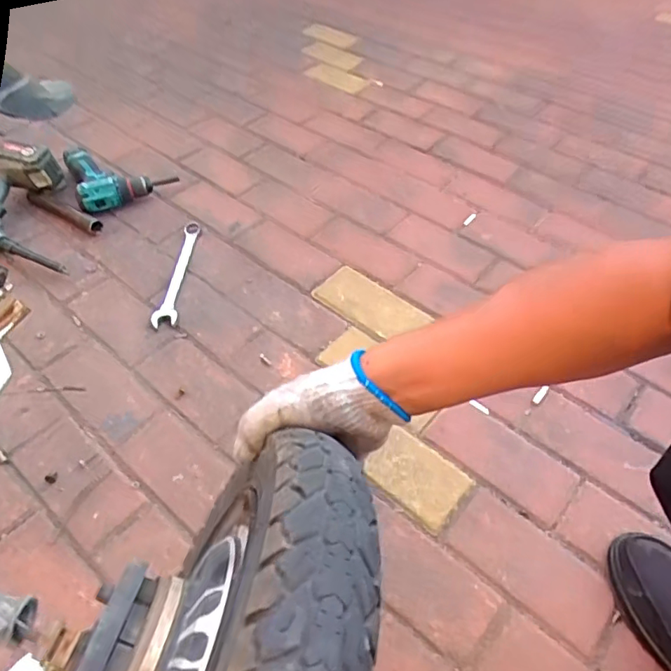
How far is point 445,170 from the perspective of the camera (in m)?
1.135

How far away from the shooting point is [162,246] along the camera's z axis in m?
0.993

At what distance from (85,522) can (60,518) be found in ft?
0.110

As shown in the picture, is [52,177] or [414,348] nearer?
[414,348]

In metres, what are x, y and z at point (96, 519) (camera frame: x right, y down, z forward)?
(-0.300, 0.231, 0.657)

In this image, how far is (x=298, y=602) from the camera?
0.239 meters

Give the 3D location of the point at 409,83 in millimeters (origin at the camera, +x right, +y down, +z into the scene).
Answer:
(195, -663, 1379)

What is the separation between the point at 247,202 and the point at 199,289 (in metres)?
0.247

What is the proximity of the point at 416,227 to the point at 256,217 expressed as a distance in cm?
31.5

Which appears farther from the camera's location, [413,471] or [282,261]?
[282,261]

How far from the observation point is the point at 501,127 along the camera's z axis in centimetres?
121.2

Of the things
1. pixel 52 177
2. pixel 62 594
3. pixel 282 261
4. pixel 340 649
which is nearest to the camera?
pixel 340 649

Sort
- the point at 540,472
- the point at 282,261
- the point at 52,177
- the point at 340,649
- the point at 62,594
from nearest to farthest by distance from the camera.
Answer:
the point at 340,649, the point at 62,594, the point at 540,472, the point at 282,261, the point at 52,177

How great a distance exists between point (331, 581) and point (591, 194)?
102.9 cm

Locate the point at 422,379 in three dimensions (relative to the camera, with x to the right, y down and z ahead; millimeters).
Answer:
(66, 33, 398)

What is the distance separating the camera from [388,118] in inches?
49.81

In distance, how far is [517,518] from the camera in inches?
25.86

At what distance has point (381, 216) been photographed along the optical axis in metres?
1.023

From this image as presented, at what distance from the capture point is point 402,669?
1.822 feet

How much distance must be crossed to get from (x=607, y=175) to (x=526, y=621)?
2.890 feet

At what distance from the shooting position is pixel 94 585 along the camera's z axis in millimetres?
606

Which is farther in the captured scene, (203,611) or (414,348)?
(414,348)

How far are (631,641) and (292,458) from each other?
0.491 meters
